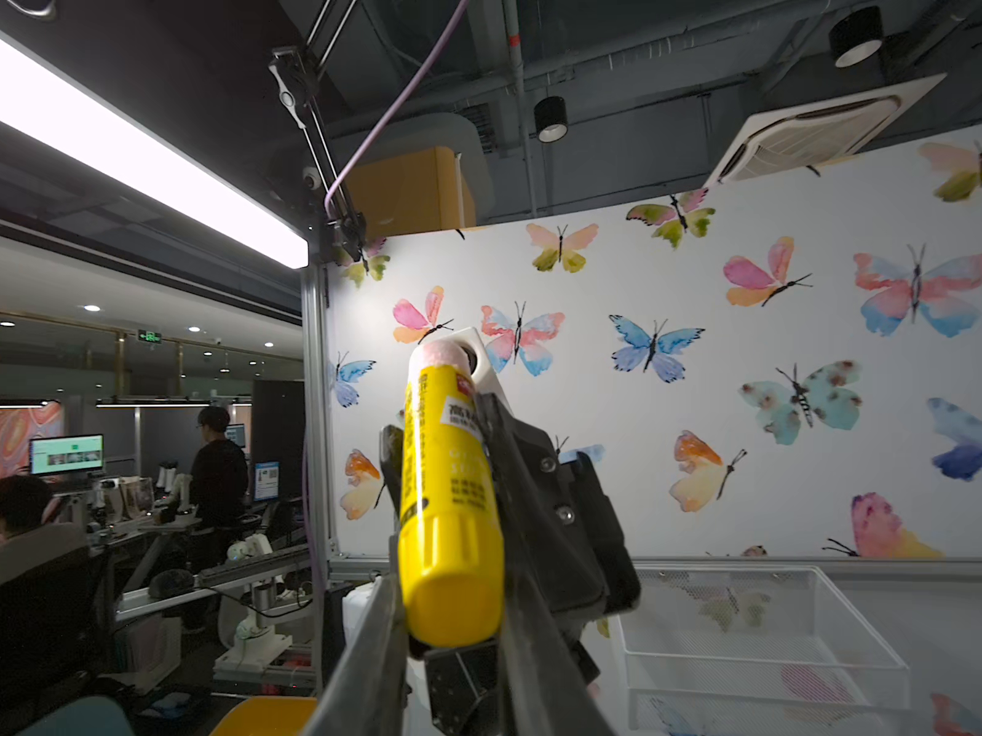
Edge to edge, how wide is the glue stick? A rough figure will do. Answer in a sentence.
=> To grasp the glue stick, the gripper must open about 22 mm.
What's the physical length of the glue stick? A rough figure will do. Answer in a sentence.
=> The span of the glue stick along its longest direction is 91 mm.
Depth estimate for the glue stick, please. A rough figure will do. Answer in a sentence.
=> The camera is separated from the glue stick by 88 mm.
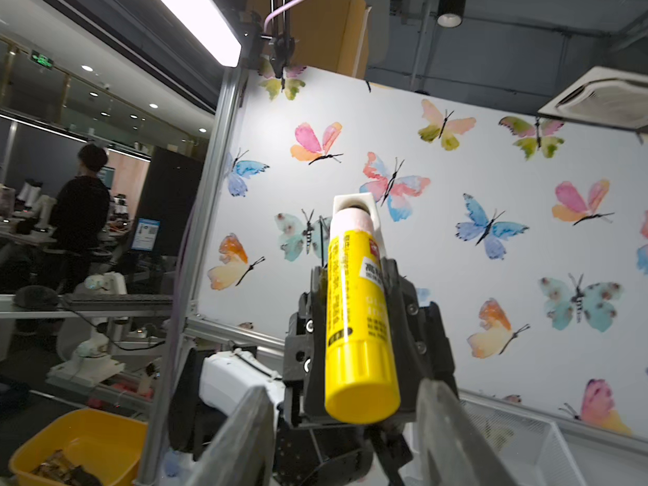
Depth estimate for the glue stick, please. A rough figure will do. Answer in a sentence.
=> The camera is separated from the glue stick by 112 mm.
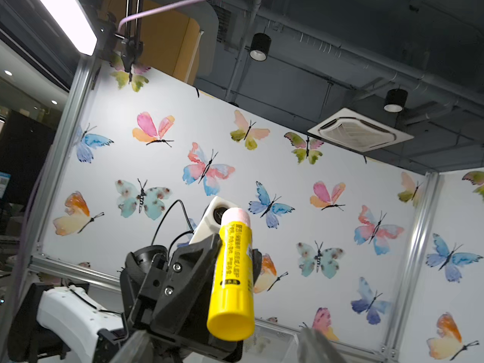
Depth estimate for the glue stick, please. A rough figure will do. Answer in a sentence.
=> The camera is separated from the glue stick by 134 mm.
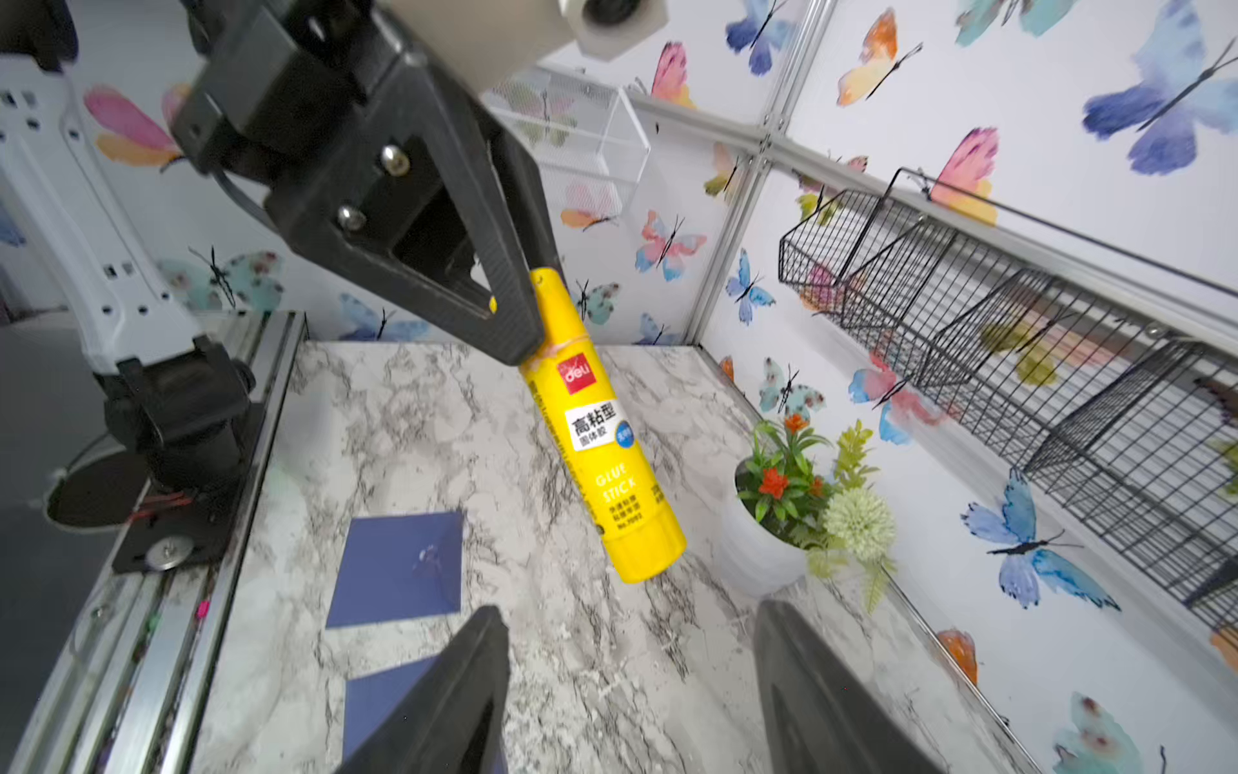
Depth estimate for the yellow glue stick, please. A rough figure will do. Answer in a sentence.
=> The camera is separated from the yellow glue stick by 115 mm.
